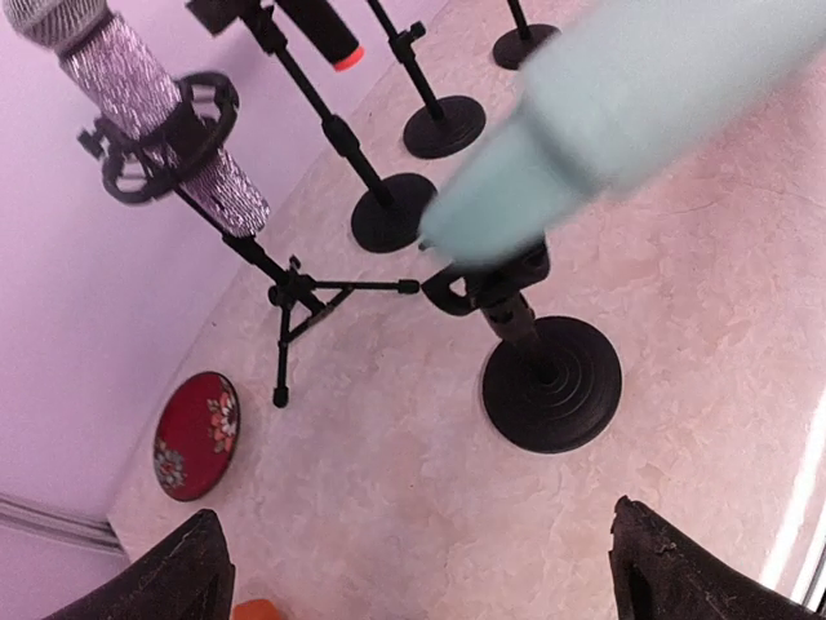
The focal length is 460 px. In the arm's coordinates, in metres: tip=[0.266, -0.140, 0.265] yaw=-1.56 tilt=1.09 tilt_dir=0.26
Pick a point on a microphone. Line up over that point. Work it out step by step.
Microphone: at (105, 57)
Going straight down, the gripper lands at: (573, 548)
Offset right in the picture ≈ -0.113 m
Offset up in the picture ≈ 0.182 m
Picture right, in the arm's axes = (cos(yaw), sin(yaw)) = (cos(-1.56), sin(-1.56)) = (0.011, -1.000)
Picture up, in the arm's axes = (-sin(yaw), cos(yaw)) = (1.000, 0.011)
Move = offset right · picture right + offset up · picture up = -0.113 · (0.011, -1.000) + 0.182 · (1.000, 0.011) = (0.181, 0.115) m
Goal = tip + move = (0.266, -0.140) + (0.181, 0.115) = (0.447, -0.025) m
Distance to move = √(0.181² + 0.115²) = 0.214 m
Lined up before the move (within 0.02 m)? 0.214 ≥ 0.02, so no
